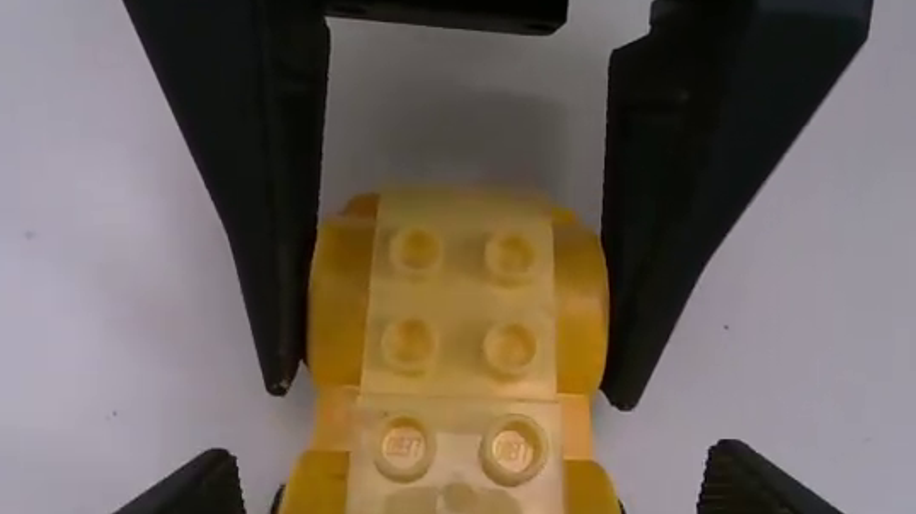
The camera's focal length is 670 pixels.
Prompt: How far is the car at (457,465) from me, looking through this camera?
Response: About 9.9 centimeters

